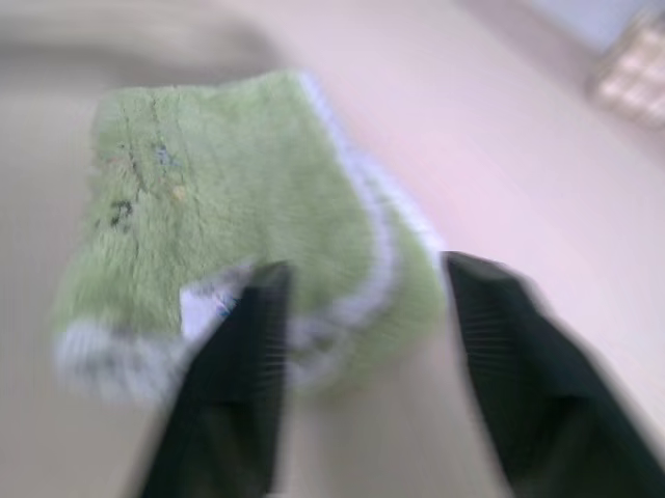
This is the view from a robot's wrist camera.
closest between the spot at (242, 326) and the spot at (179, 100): spot at (242, 326)
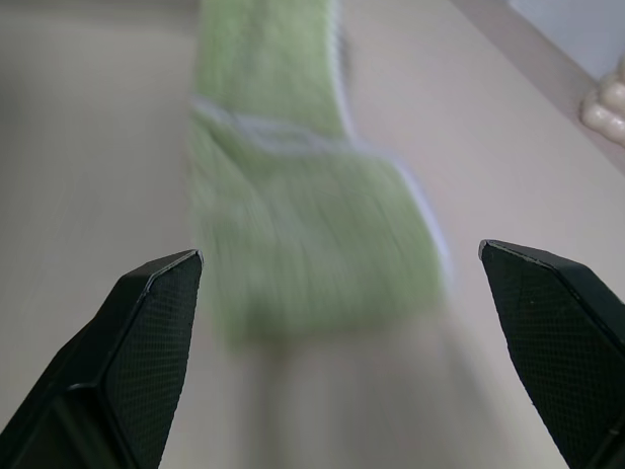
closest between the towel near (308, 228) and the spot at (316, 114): towel near (308, 228)
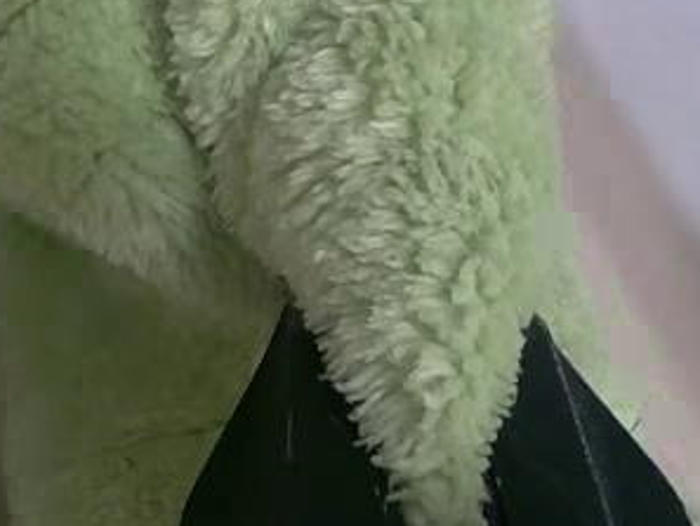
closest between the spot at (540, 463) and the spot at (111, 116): spot at (540, 463)
